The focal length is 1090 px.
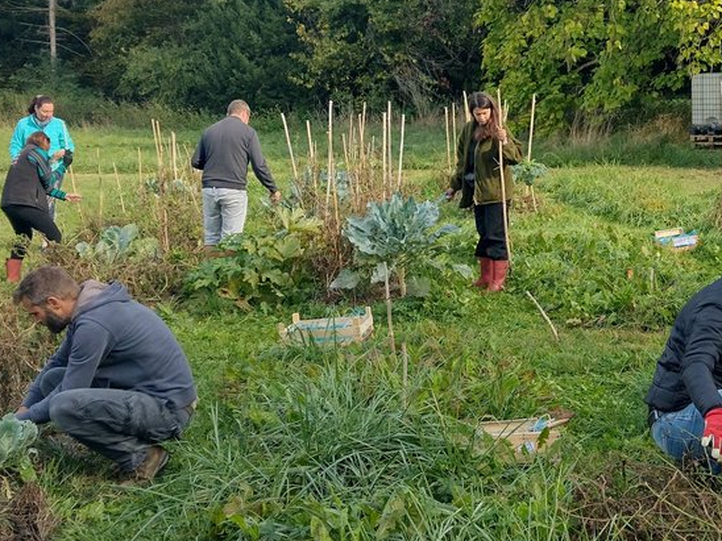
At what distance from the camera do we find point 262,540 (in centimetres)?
387

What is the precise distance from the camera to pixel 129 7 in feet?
105

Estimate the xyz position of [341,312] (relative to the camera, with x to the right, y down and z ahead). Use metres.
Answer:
(-0.11, 0.27, 7.32)

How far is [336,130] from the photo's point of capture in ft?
75.8

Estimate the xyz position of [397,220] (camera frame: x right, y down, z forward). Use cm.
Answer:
(24, -33, 717)

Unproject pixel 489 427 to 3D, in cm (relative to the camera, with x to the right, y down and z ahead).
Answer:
(55, 67, 470)

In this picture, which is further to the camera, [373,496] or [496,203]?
[496,203]

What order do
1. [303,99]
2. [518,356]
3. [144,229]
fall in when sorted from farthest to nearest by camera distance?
[303,99]
[144,229]
[518,356]

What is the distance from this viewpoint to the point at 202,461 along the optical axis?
4503 mm

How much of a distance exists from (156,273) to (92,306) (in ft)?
10.9

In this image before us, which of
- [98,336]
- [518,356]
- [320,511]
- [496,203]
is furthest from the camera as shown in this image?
[496,203]

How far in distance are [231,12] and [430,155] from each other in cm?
1202

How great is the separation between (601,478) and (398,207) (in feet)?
11.6

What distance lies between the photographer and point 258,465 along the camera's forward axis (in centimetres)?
433

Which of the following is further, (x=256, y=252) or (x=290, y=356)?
(x=256, y=252)

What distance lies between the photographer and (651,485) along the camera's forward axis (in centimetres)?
388

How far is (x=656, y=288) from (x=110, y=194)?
846cm

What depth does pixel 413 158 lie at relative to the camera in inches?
683

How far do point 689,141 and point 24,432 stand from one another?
1527cm

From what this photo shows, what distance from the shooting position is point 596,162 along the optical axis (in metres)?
16.2

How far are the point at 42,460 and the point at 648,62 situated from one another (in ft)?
44.1

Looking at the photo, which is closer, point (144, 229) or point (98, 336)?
point (98, 336)

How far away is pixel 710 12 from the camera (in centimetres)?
1406
